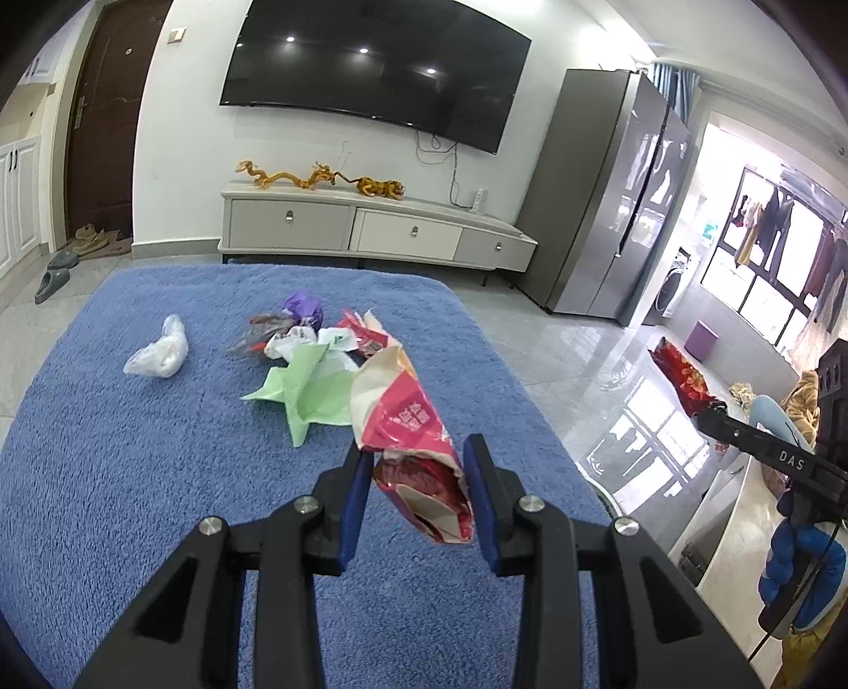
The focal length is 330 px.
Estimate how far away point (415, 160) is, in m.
1.616
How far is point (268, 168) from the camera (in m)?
1.329
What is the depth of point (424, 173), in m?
1.686
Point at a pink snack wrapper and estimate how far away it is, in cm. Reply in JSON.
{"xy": [396, 420], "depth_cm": 10.7}
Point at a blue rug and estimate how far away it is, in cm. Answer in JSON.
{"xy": [231, 462], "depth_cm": 20.6}
